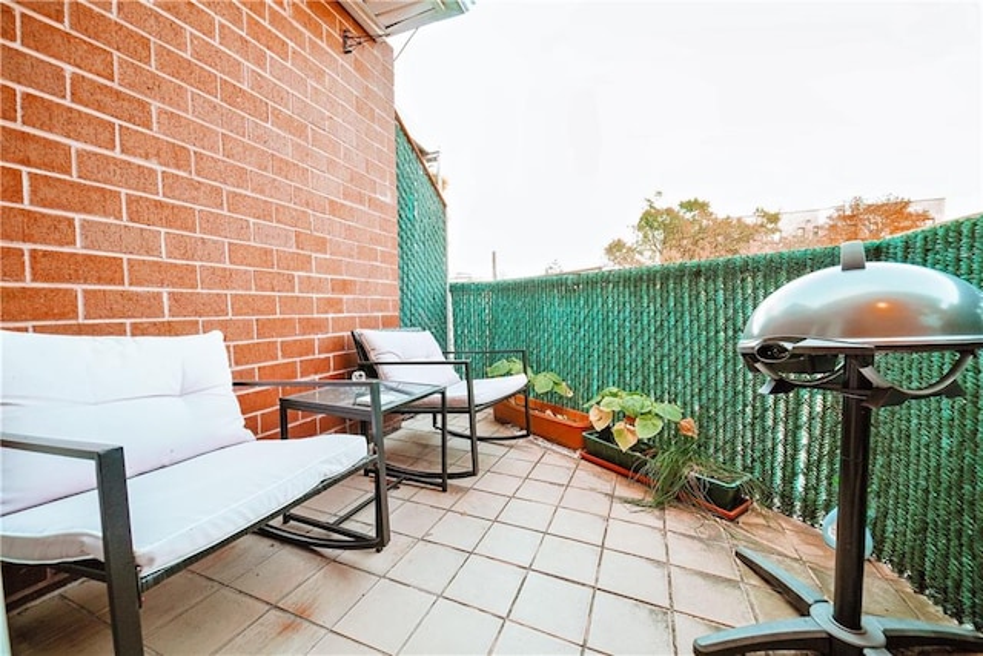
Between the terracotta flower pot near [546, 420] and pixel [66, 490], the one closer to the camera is pixel [66, 490].
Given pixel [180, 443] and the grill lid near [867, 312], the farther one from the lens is pixel [180, 443].
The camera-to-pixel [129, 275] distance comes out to 1.40m.
